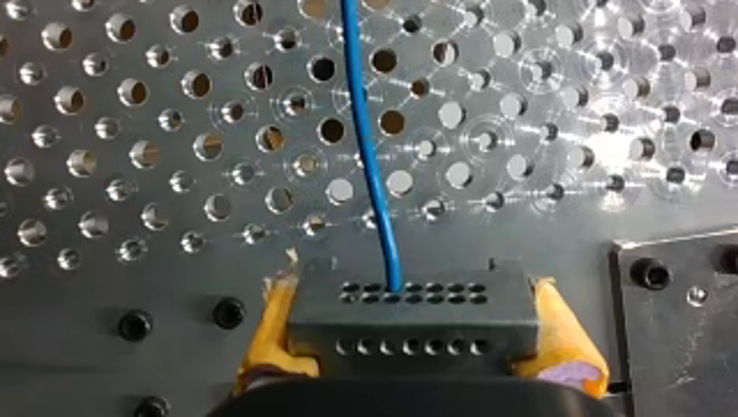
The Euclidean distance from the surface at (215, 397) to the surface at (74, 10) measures one hundred thirty-two millimetres.
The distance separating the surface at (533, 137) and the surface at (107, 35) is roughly one hundred thirty-nine millimetres.
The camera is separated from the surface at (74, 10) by two hundred twenty-two millimetres.
